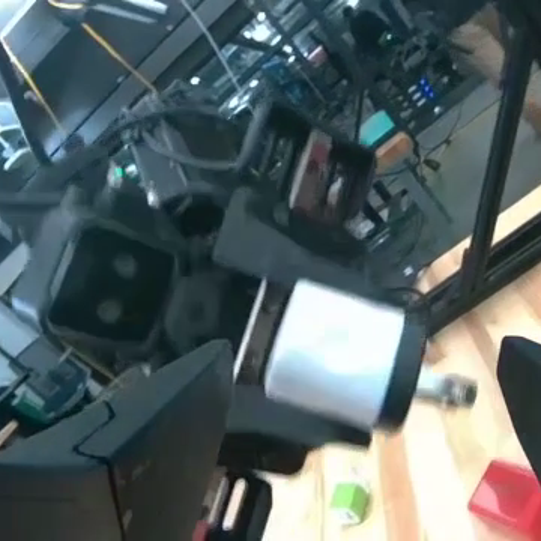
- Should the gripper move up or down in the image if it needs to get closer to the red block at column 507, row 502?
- down
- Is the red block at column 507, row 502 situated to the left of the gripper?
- no
